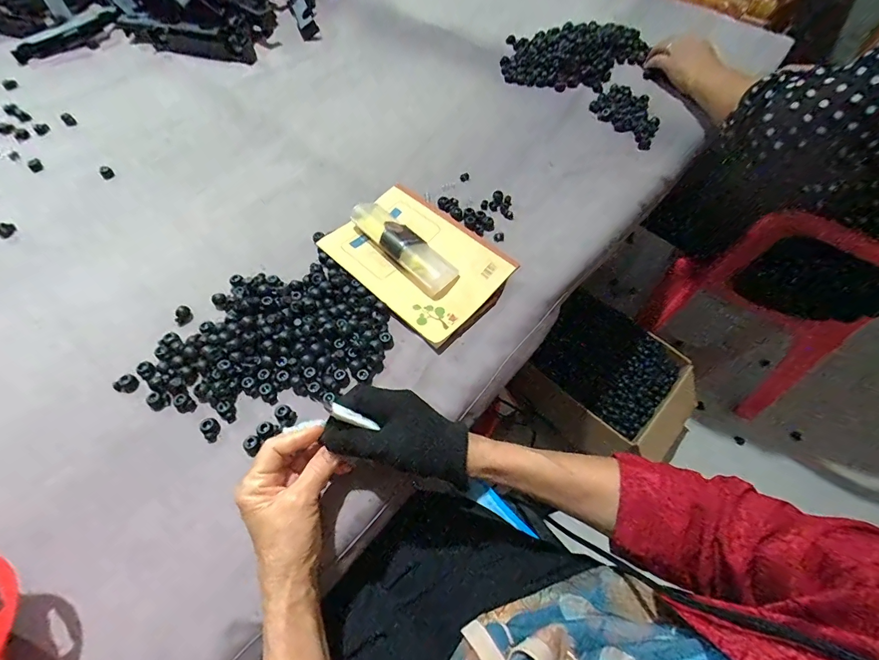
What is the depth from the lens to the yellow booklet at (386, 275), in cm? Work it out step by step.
Edges: (346, 222), (470, 325)
Physical size parallel to the image plane ≈ 19.5 cm
Size in pixels = √((470 − 346)² + (325 − 222)²) = 161 px
Focal length ≈ 400 px
Distance = focal length × physical size ÷ size in pixels = 400 × 19.5 ÷ 161 = 48.4 cm
